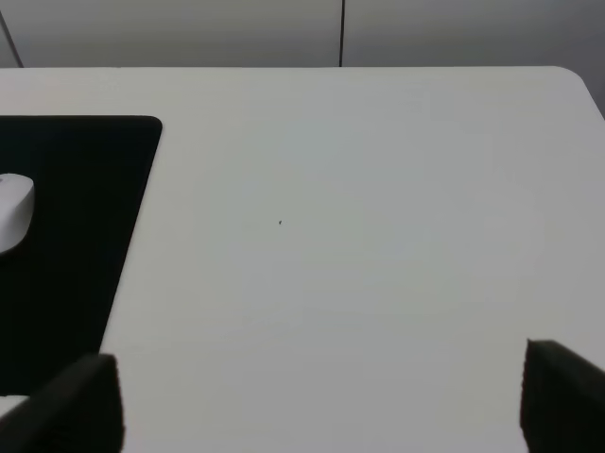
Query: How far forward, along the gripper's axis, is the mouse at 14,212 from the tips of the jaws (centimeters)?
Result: About 35.1 centimeters.
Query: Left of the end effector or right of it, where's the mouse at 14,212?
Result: Easy: left.
